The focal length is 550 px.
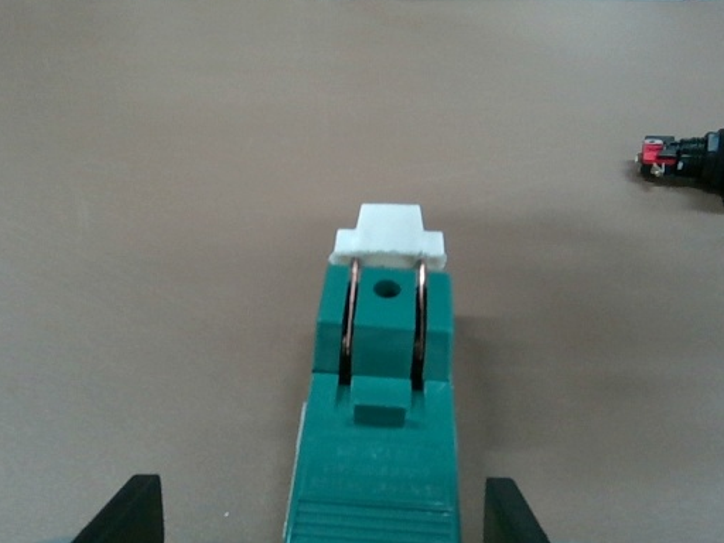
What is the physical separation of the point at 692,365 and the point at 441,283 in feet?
0.381

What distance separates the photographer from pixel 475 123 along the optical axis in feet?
1.228

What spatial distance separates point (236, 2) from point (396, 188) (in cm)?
38.3

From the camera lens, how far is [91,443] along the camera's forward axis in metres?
0.181

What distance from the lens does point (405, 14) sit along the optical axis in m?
0.557

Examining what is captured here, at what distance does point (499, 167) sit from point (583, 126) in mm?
89

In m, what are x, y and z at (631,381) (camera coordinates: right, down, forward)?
(0.103, 0.042, 0.208)

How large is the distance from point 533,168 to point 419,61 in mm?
180

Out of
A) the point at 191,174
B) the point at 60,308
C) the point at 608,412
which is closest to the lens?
the point at 608,412

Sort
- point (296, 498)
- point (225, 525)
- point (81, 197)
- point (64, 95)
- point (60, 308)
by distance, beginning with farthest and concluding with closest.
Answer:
point (64, 95) > point (81, 197) > point (60, 308) > point (225, 525) > point (296, 498)

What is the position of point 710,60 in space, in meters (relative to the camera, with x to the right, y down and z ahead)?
(0.298, -0.181, 0.478)

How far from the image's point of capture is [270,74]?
431 millimetres

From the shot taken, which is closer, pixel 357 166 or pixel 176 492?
pixel 176 492

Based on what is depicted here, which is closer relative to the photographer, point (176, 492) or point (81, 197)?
point (176, 492)

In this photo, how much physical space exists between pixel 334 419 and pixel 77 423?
9.8 cm

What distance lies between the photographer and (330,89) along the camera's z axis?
412 millimetres

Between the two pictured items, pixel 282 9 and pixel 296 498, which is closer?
pixel 296 498

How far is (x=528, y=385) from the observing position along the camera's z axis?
0.206 metres

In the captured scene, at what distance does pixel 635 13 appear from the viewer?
580 millimetres

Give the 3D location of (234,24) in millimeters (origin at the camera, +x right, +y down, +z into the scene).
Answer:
(-120, -230, 522)

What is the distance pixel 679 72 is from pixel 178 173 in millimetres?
403

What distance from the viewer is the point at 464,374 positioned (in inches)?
8.24

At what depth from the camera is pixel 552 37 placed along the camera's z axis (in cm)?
51.3
